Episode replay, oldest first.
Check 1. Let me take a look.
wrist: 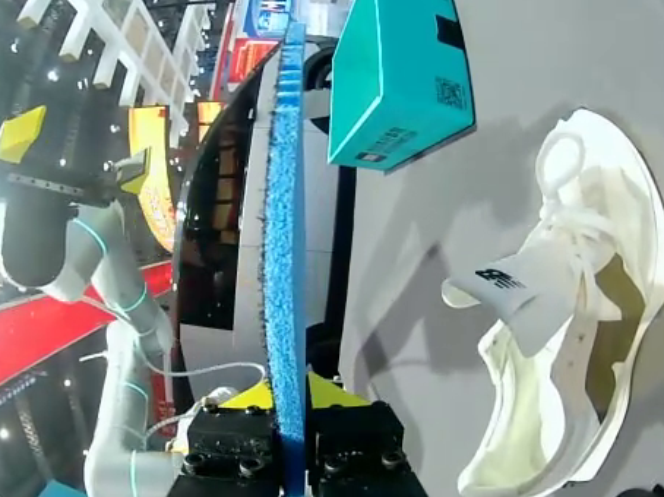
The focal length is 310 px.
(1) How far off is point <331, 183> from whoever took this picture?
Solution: 2.67 meters
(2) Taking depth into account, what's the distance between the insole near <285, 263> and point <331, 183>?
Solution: 2.68 meters
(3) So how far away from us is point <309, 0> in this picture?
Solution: 4.66 meters
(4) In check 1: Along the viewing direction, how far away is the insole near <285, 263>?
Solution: 0.06 meters
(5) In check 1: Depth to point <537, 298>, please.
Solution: 0.11 meters
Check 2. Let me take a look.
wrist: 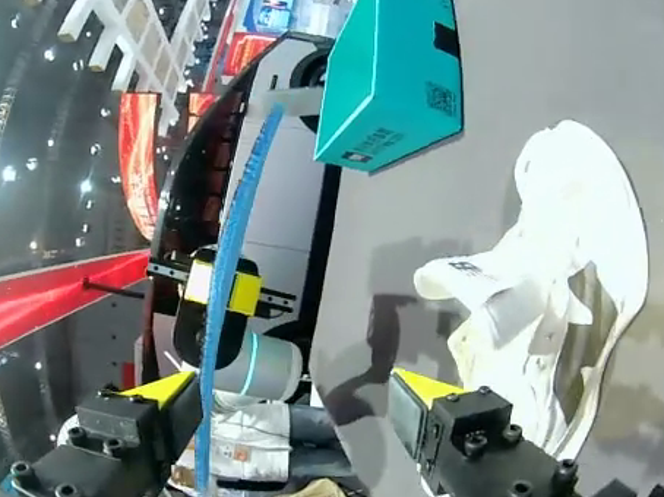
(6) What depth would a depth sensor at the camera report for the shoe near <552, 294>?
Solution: 0.14 meters
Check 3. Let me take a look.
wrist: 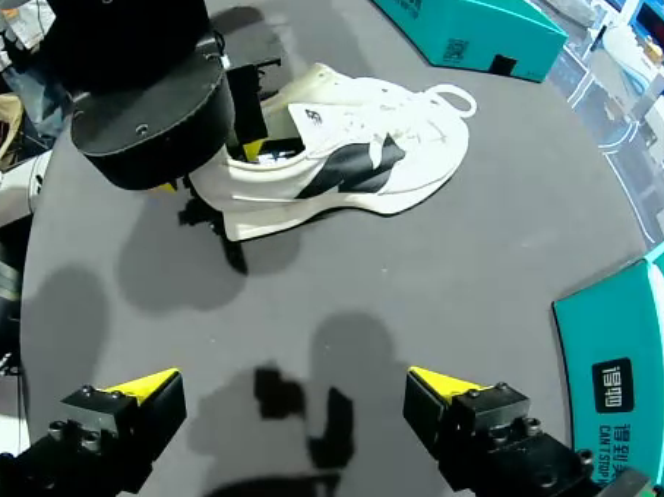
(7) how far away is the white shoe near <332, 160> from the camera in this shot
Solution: 0.23 meters
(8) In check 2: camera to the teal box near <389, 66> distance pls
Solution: 0.35 meters
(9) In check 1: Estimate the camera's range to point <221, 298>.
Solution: 2.57 meters
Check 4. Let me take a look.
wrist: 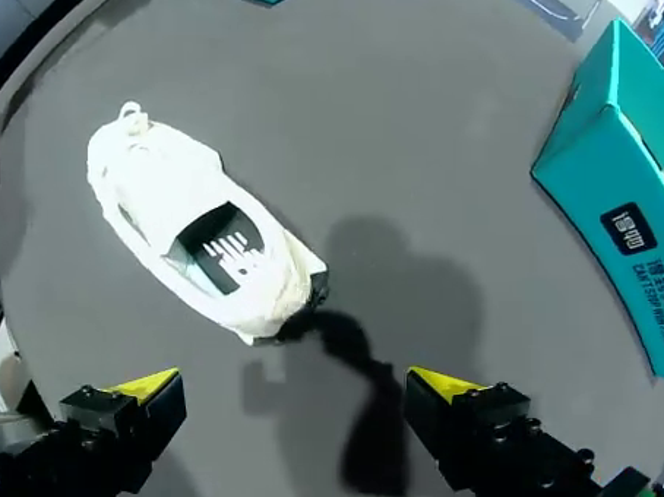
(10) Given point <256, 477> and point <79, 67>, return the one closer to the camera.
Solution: Point <256, 477>
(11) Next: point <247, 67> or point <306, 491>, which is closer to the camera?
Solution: Point <306, 491>
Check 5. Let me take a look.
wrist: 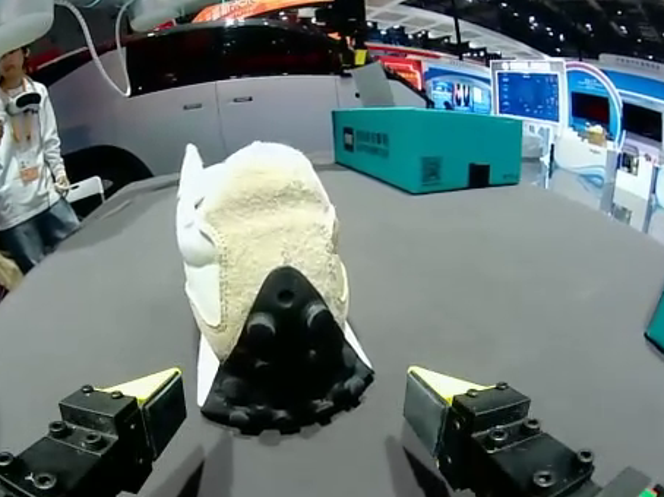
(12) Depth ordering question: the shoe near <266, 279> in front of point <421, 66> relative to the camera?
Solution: Yep
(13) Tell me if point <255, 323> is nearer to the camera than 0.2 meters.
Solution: Yep
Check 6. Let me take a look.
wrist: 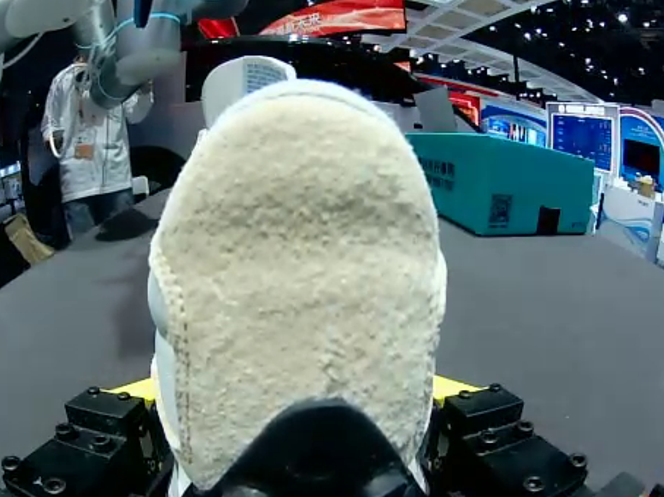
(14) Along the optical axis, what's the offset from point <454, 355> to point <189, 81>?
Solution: 2.03 meters
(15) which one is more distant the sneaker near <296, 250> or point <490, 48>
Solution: Point <490, 48>
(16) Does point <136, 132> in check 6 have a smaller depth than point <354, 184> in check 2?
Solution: Nope
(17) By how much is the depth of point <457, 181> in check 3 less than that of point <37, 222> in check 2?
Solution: 3.34 meters
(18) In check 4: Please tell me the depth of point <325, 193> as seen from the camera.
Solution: 0.28 meters
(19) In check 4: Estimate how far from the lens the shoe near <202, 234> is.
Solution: 0.23 meters
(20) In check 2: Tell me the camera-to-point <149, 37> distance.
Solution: 4.93 meters
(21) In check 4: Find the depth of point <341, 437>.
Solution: 0.23 meters
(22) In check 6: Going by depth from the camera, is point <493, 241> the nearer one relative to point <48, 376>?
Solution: Nope
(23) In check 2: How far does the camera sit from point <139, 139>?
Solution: 5.26 meters
